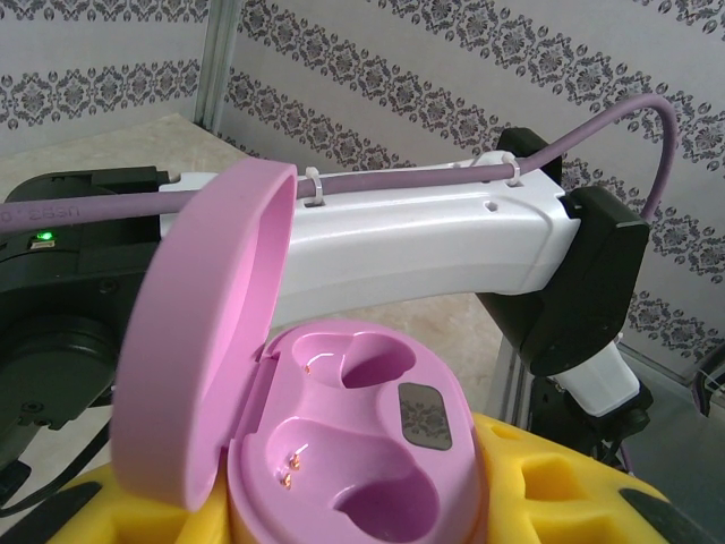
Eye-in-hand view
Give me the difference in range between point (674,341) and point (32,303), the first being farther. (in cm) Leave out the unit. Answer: 60.7
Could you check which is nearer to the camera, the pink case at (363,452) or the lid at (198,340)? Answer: lid
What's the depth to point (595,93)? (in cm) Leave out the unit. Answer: 63.1
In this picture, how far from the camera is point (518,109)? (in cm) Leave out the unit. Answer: 67.8
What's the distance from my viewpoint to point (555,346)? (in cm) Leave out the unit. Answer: 24.3
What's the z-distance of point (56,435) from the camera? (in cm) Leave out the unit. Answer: 35.5
